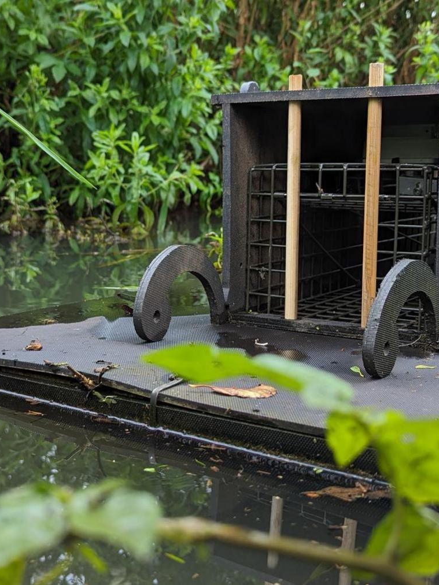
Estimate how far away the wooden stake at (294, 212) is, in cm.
124.0
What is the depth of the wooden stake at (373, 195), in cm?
119.7
